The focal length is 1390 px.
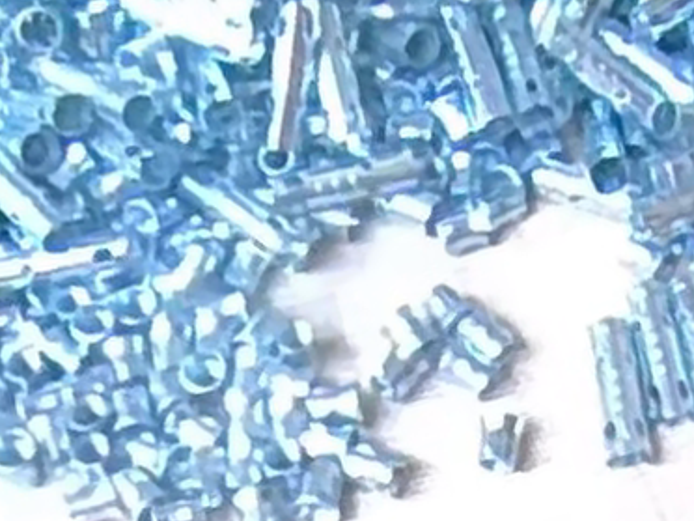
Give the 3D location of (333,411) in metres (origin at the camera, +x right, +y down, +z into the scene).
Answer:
(-0.003, 0.036, 0.334)

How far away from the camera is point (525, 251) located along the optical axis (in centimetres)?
36.7

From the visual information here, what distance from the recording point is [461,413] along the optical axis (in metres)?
0.335

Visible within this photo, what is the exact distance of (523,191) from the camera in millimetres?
373

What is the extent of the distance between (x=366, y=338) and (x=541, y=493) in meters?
0.063

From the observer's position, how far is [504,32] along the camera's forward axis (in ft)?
1.254

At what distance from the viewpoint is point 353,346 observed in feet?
1.168

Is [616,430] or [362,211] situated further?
[362,211]

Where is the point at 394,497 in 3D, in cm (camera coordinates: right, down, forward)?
(1.1, 5.6, 32.6)

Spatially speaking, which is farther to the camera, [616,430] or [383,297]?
[383,297]

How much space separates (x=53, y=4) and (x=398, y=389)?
0.452ft

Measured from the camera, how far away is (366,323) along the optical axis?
1.180ft

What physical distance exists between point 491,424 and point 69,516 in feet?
0.335

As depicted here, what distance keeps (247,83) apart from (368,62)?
1.43 inches

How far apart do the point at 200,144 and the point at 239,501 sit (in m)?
0.097

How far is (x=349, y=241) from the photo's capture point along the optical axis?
0.374 metres

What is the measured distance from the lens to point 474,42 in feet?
1.238

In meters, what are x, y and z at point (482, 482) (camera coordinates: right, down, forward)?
(0.032, 0.052, 0.326)

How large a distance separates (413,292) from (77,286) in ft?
0.284

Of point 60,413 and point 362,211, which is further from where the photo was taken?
point 362,211

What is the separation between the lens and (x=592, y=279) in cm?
35.7
